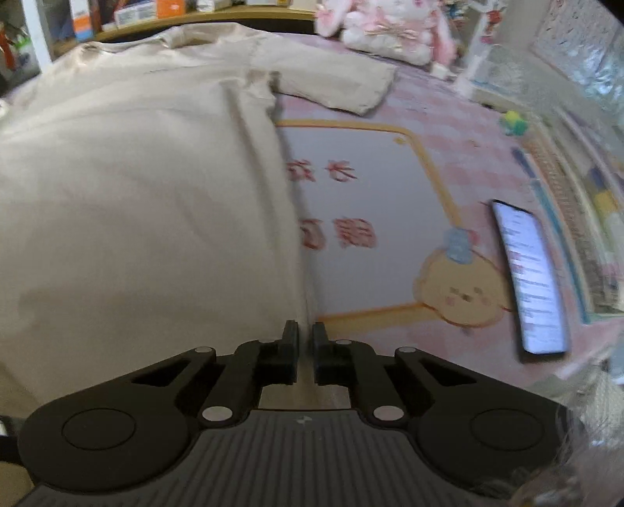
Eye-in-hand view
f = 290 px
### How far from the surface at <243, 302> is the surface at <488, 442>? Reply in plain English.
As the crow flies, the surface at <488, 442> to the surface at <243, 302> is 15.5cm.

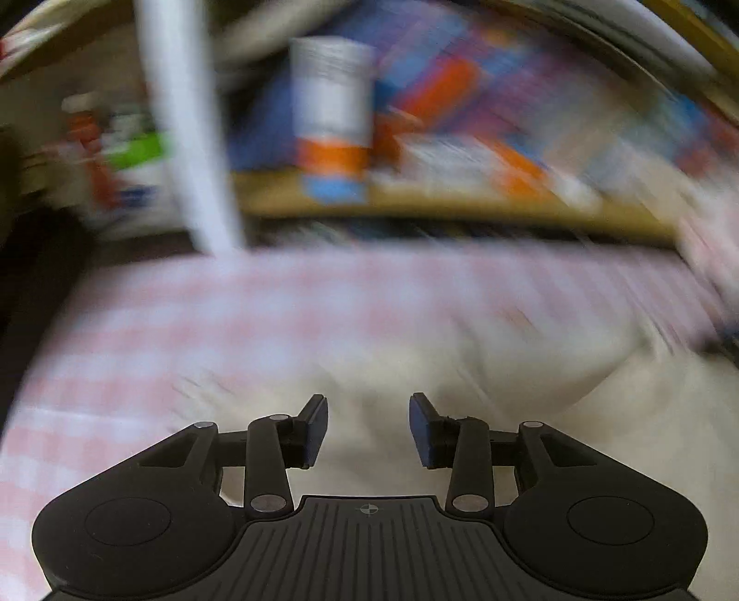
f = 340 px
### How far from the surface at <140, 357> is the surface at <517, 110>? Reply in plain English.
As the crow flies, the surface at <517, 110> to the surface at <140, 357> is 43.4cm.

